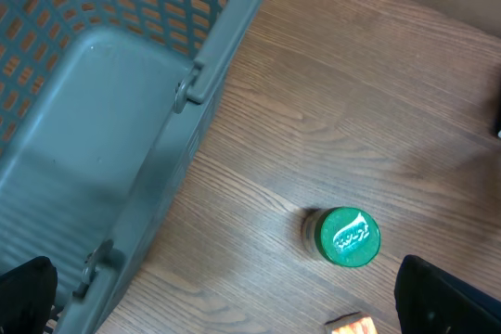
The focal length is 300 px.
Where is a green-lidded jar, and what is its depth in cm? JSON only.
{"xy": [340, 228], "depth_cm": 32.6}
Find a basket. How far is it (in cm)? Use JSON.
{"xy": [71, 86], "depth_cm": 44.4}
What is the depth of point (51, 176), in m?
0.419
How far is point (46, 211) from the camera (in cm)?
41.0
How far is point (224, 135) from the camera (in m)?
0.436
